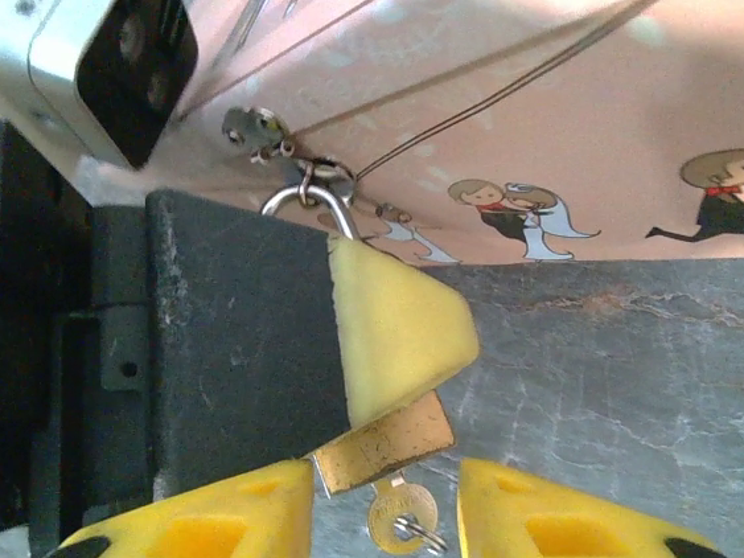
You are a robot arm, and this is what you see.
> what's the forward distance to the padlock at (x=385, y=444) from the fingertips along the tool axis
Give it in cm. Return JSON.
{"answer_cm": 1.3}
